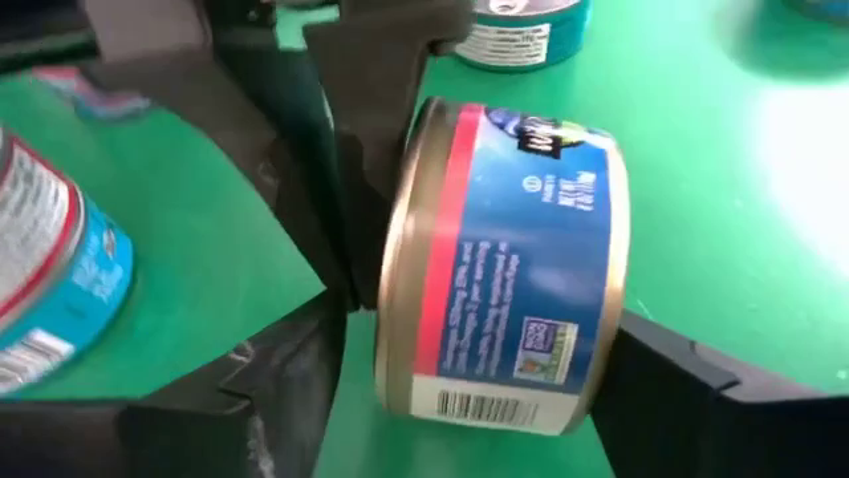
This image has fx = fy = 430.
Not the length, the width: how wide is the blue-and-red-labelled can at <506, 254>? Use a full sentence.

The real-world width of the blue-and-red-labelled can at <506, 254> is close to 4.4 cm.

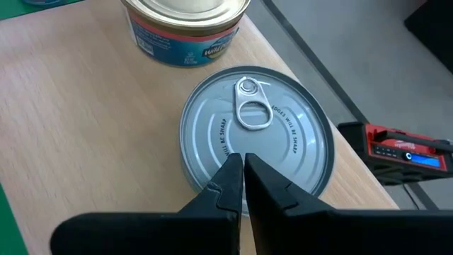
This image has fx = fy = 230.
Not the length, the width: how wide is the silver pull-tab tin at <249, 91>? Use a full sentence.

The real-world width of the silver pull-tab tin at <249, 91> is close to 2.0 cm.

